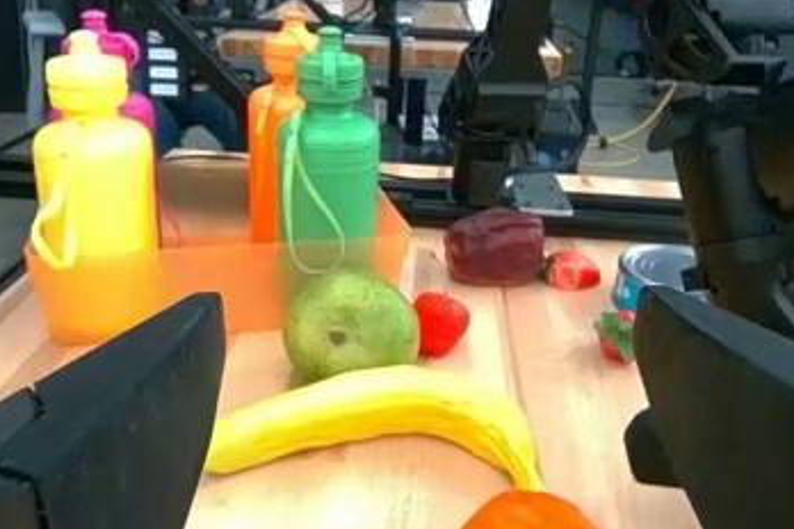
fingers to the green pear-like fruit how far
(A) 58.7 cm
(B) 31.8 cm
B
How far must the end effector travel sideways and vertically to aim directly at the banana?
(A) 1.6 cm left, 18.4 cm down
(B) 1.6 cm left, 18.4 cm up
A
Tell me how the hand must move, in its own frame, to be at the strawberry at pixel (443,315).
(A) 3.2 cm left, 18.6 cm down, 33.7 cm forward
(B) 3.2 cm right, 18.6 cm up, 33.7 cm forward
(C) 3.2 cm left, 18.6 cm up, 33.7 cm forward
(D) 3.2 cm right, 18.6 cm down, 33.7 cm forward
D
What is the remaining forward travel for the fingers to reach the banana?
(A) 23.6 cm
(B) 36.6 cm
A
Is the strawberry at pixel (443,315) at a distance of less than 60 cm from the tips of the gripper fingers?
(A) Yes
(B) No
A
